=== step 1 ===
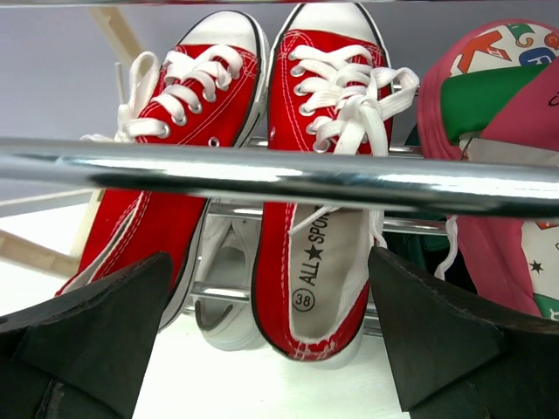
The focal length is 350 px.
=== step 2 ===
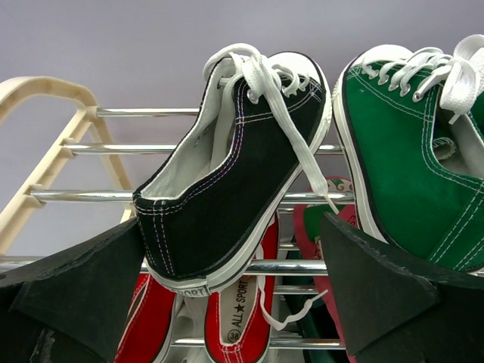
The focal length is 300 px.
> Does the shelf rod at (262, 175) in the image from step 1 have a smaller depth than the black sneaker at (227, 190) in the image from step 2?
Yes
